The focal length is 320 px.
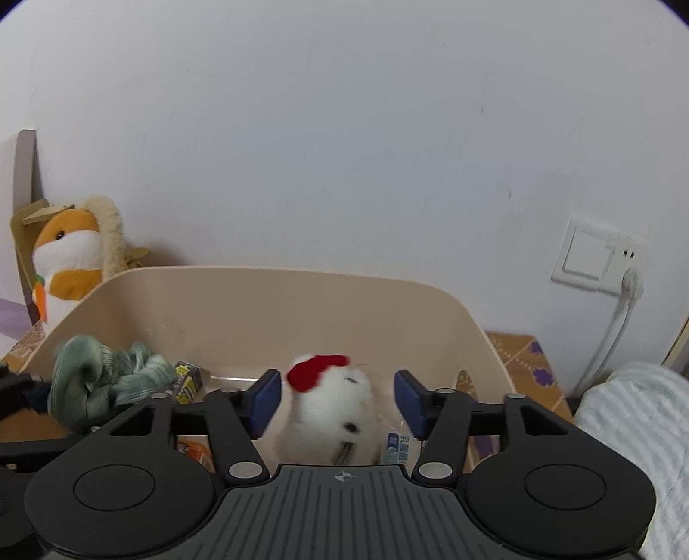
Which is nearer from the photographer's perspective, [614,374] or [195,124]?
[195,124]

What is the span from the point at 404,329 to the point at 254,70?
29.8cm

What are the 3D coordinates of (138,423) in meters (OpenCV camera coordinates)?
(-0.057, 0.034, 0.073)

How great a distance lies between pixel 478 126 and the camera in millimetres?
270

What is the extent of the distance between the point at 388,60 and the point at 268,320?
27.2 cm

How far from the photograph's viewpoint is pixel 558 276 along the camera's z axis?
0.344 m

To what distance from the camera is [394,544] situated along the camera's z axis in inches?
1.57

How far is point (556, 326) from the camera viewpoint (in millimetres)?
384

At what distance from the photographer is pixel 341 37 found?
0.236 meters

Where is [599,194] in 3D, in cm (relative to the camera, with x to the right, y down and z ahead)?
(30.9, -13.0, 27.9)

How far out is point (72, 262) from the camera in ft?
0.748

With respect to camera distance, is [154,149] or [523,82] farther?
[154,149]

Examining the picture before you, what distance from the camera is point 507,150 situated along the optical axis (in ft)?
0.912

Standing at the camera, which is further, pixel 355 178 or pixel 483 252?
pixel 483 252

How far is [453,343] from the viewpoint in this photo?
0.232 meters

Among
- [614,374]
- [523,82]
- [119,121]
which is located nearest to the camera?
[523,82]

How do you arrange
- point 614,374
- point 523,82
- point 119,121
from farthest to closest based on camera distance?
point 614,374
point 119,121
point 523,82

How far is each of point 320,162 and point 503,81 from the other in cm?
21.4

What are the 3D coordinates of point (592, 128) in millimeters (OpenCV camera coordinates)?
(283, -197, 239)

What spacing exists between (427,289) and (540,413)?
172 mm

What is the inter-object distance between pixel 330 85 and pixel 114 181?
311mm

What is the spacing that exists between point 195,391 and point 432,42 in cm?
40.6

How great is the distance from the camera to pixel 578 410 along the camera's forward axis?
0.309 metres
